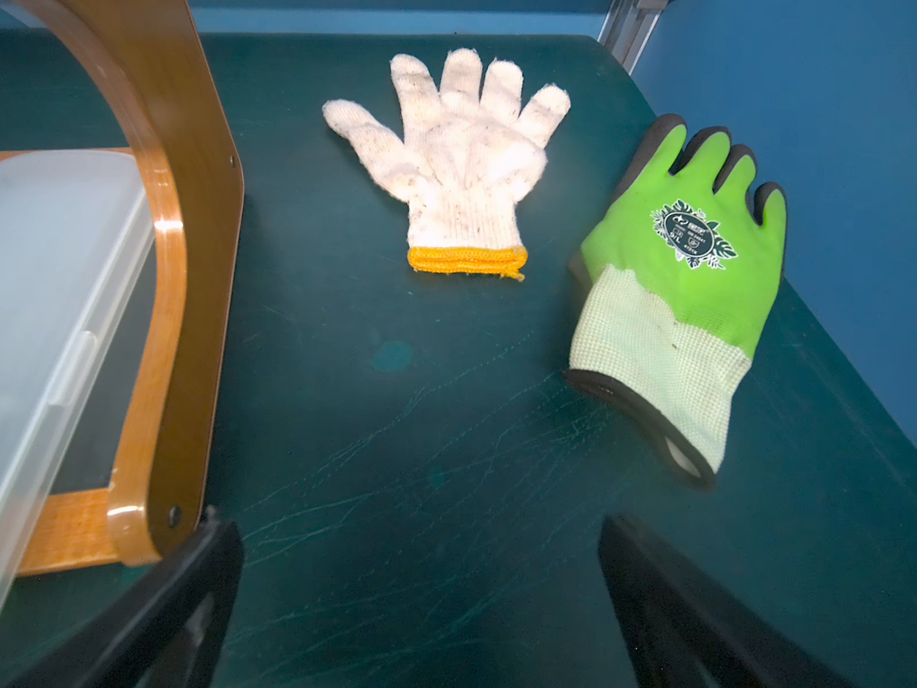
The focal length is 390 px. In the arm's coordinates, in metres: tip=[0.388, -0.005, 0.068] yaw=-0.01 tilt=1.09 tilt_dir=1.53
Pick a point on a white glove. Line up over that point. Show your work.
White glove: at (468, 163)
Spot straight below the gripper: (413, 583)
Offset right in the picture ≈ 0.033 m
Offset up in the picture ≈ 0.222 m
Picture right, in the arm's axes = (cos(yaw), sin(yaw)) = (cos(-0.01), sin(-0.01)) = (1.000, -0.010)
Picture up, in the arm's axes = (-sin(yaw), cos(yaw)) = (0.010, 1.000)
Move = offset right × picture right + offset up × picture up = 0.033 × (1.000, -0.010) + 0.222 × (0.010, 1.000) = (0.035, 0.222) m
Goal = tip + move = (0.388, -0.005) + (0.035, 0.222) = (0.423, 0.217) m
Distance to move = √(0.035² + 0.222²) = 0.225 m
Lined up before moving (within 0.02 m)? 0.225 ≥ 0.02, so no
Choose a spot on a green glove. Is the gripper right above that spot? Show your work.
Green glove: at (682, 254)
Spot straight below the gripper: (413, 583)
Offset right in the picture ≈ 0.145 m
Offset up in the picture ≈ 0.145 m
Picture right, in the arm's axes = (cos(yaw), sin(yaw)) = (cos(-0.01), sin(-0.01)) = (1.000, -0.010)
Picture up, in the arm's axes = (-sin(yaw), cos(yaw)) = (0.010, 1.000)
Move = offset right × picture right + offset up × picture up = 0.145 × (1.000, -0.010) + 0.145 × (0.010, 1.000) = (0.146, 0.144) m
Goal = tip + move = (0.388, -0.005) + (0.146, 0.144) = (0.534, 0.139) m
Distance to move = √(0.146² + 0.144²) = 0.205 m
Lined up (within 0.02 m)? 0.205 ≥ 0.02, so no
